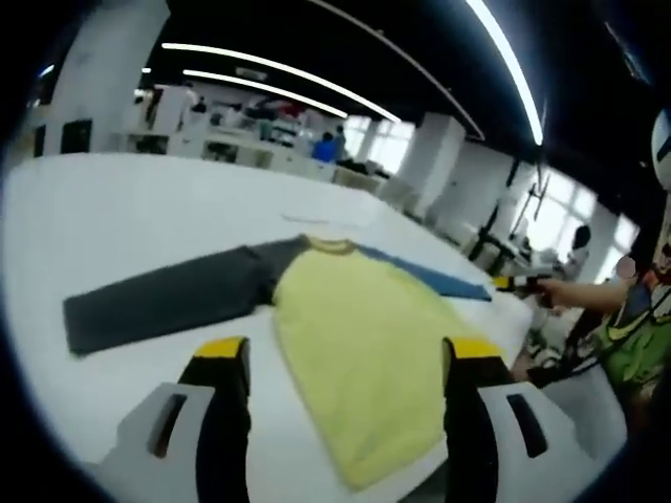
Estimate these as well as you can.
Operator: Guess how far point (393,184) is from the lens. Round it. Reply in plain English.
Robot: The depth at point (393,184) is 278 cm.
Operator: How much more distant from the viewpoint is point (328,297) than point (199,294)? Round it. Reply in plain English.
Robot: Relative to the camera, point (328,297) is deeper than point (199,294) by 9 cm.
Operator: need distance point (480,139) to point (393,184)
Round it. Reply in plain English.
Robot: The straight-line distance between point (480,139) and point (393,184) is 317 cm.
